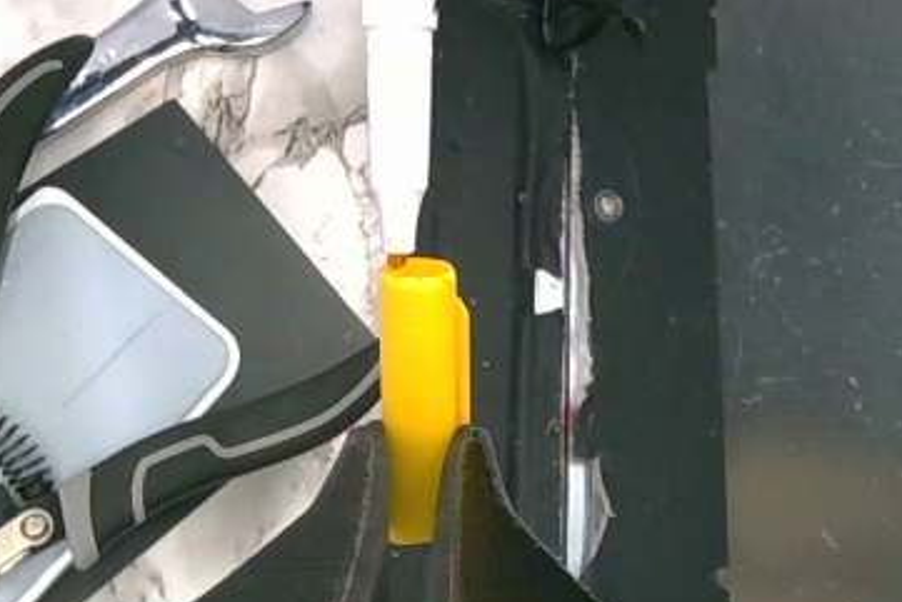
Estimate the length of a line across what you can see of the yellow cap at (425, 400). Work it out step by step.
Physical size ≈ 1.2 cm
Edges: (383, 400), (468, 400)
Apparent size = 468 − 383 = 85 px
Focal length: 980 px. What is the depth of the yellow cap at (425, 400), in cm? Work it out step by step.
Distance = focal length × physical size ÷ apparent size = 980 × 1.2 ÷ 85 = 13.8 cm
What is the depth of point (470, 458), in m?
0.129
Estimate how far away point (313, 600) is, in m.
0.083
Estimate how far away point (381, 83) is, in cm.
12.6
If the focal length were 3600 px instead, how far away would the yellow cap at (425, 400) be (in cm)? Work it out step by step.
Distance = focal length × physical size ÷ apparent size = 3600 × 1.2 ÷ 85 = 50.8 cm
